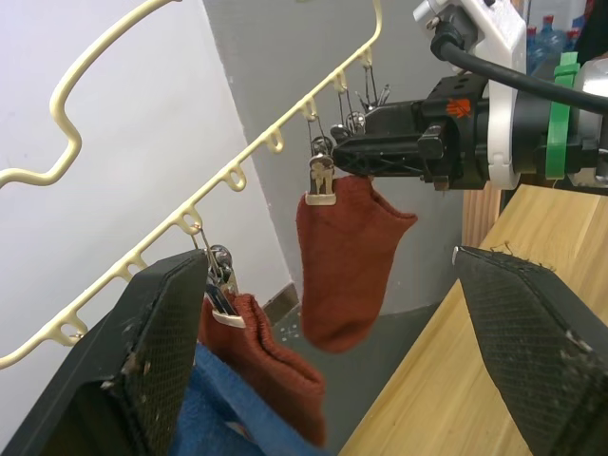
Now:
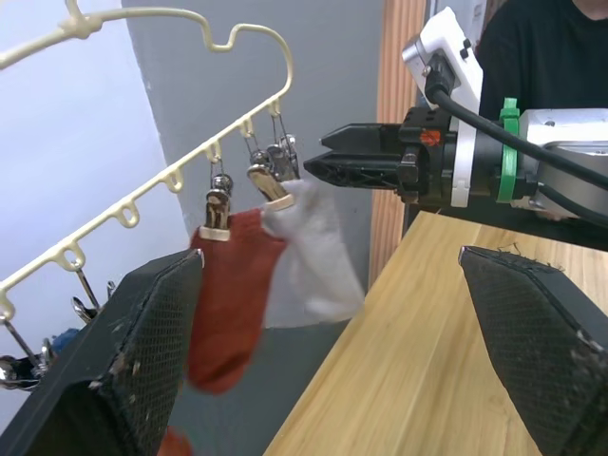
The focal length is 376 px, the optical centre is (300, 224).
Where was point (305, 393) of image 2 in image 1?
[395, 375]
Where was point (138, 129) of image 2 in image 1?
[224, 122]
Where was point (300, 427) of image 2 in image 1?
[391, 409]
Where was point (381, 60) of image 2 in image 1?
hidden
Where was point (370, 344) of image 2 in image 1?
[467, 327]
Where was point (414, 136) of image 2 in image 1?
moved
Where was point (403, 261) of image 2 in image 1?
[502, 239]
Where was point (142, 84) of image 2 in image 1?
[226, 77]
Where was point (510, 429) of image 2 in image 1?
out of view
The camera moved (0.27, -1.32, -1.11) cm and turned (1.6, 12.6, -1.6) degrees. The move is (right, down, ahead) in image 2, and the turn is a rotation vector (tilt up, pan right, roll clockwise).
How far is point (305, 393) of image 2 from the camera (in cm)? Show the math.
In image 1: (395, 375)
Lens distortion: small
With the camera's turn undone = (395, 375) rotated by (-1.6, -12.6, 1.6) degrees = (307, 384)
Disparity in y = 384 - 393 = -9 px, too small to triangulate
Depth ~ 35.5 cm
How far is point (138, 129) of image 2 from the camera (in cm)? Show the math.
In image 1: (224, 122)
Lens distortion: small
With the camera's turn undone = (224, 122) rotated by (-1.6, -12.6, 1.6) degrees = (136, 123)
Disparity in y = 123 - 129 = -6 px, too small to triangulate
Depth ~ 95.1 cm
